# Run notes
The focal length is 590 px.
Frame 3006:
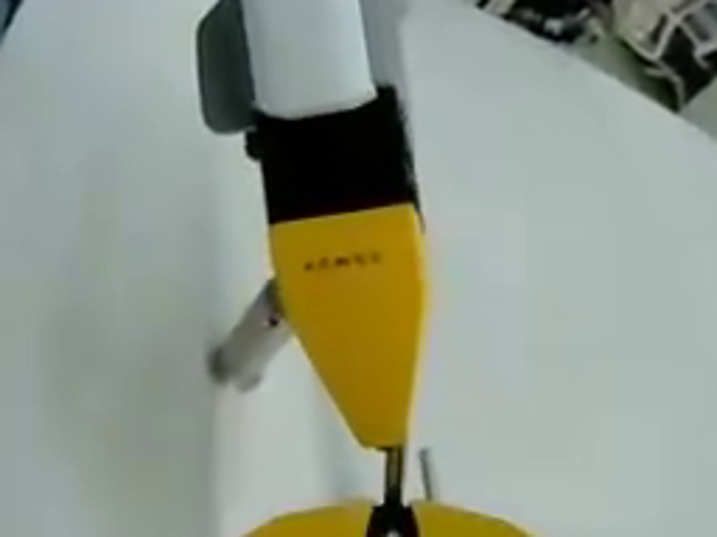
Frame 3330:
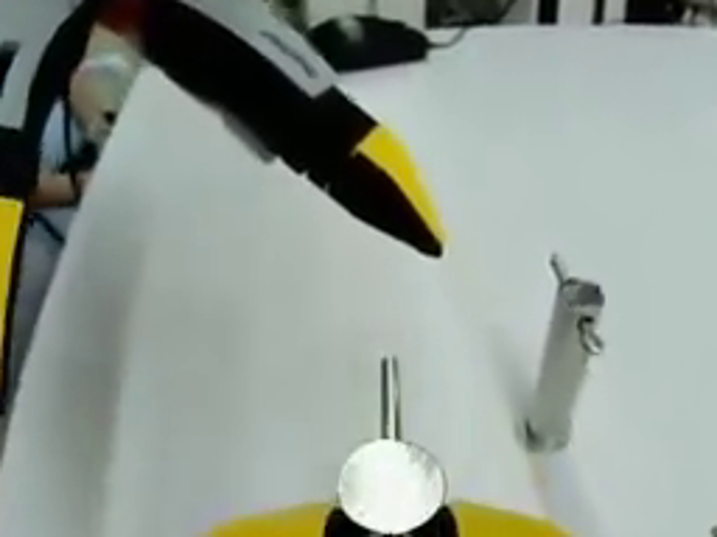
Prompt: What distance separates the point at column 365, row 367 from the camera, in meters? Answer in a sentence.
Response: Measured from the camera, the point at column 365, row 367 is 0.214 meters away.

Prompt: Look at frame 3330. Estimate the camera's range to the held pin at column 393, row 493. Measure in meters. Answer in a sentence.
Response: The distance between the lens and the held pin at column 393, row 493 is 0.106 meters.

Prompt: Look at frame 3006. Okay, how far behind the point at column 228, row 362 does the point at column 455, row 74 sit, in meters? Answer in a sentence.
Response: The point at column 455, row 74 is more remote from the camera than the point at column 228, row 362 by 0.257 meters.

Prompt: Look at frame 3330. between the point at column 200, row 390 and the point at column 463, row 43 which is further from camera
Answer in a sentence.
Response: Seen from the camera, of the point at column 200, row 390 and the point at column 463, row 43 the further one is the point at column 463, row 43.

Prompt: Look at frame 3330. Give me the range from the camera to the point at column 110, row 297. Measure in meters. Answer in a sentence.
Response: The camera sees the point at column 110, row 297 at a depth of 0.251 meters.

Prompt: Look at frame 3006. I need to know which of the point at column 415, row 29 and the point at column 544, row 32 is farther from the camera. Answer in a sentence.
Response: Between the point at column 415, row 29 and the point at column 544, row 32, the one lying at greater depth is the point at column 544, row 32.

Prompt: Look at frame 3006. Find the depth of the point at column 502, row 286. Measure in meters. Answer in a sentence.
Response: The distance from the camera to the point at column 502, row 286 is 0.368 meters.

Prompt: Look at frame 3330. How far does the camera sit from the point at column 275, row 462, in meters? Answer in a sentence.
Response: The camera is separated from the point at column 275, row 462 by 0.184 meters.

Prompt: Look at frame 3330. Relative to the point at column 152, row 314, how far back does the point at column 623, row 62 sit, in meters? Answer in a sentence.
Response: The front-to-back separation from the point at column 152, row 314 back to the point at column 623, row 62 is 0.208 meters.

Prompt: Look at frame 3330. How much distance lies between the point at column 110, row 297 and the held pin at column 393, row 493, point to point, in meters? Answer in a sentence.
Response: A string stretched from the point at column 110, row 297 to the held pin at column 393, row 493 would measure 0.189 meters.

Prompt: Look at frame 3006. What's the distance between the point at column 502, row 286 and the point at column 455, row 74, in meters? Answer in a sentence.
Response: The 3D distance between the point at column 502, row 286 and the point at column 455, row 74 comes to 0.220 meters.

